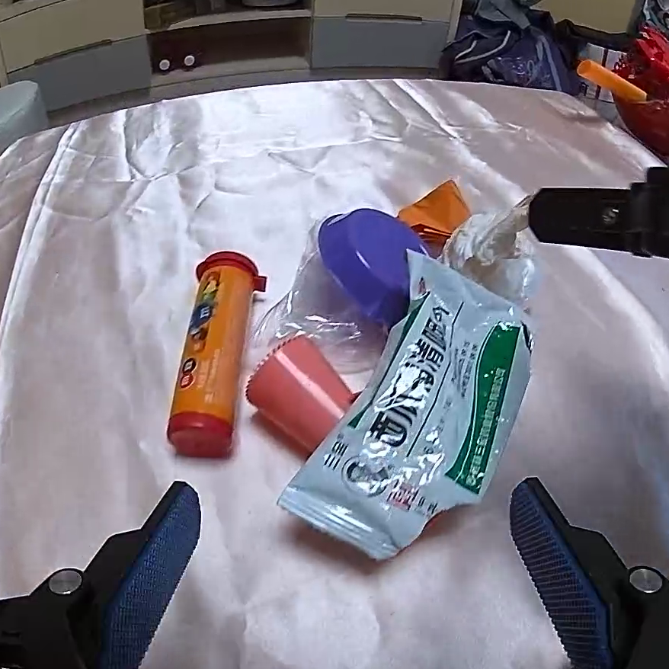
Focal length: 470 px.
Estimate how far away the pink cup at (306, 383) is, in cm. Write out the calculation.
Real size ≈ 3.6 cm
Edge pixels: (269, 426), (327, 360)
Size in pixels = √((327 − 269)² + (426 − 360)²) = 88 px
Distance = focal length × real size ÷ size in pixels = 470 × 3.6 ÷ 88 = 19.2 cm
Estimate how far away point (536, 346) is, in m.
0.243
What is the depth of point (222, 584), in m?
0.160
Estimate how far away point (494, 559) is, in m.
0.174
